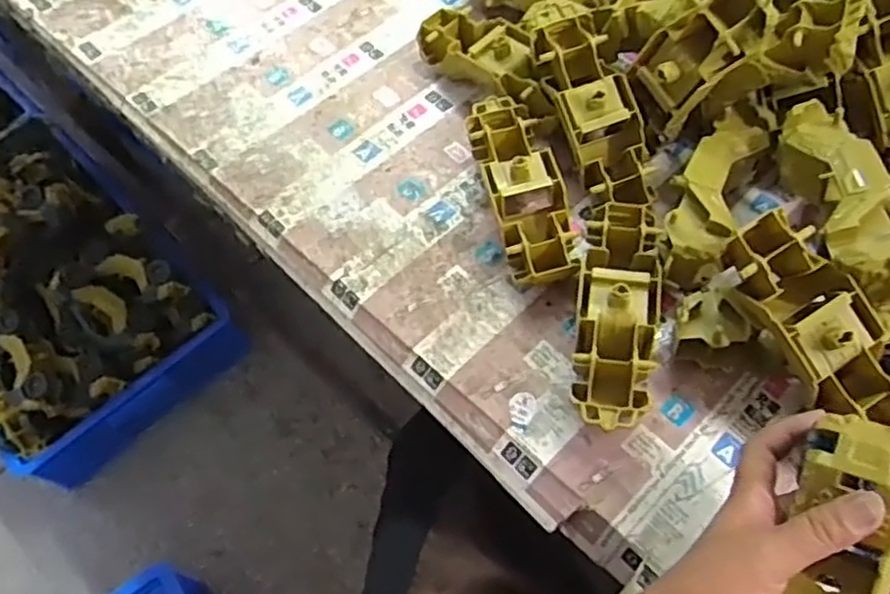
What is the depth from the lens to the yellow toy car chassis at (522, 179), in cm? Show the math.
Opposite edges: (496, 96), (554, 282)
Physical size across the line of sight ~ 15.4 cm
Apparent size = sqrt((554 - 496)**2 + (282 - 96)**2) = 195 px
Focal length ~ 720 px
Depth = focal length * physical size / apparent size = 720 * 15.4 / 195 = 56.9 cm
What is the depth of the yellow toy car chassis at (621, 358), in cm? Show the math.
Opposite edges: (621, 269), (609, 430)
Physical size across the line of sight ~ 11.4 cm
Apparent size = sqrt((621 - 609)**2 + (430 - 269)**2) = 161 px
Depth = focal length * physical size / apparent size = 720 * 11.4 / 161 = 51.0 cm
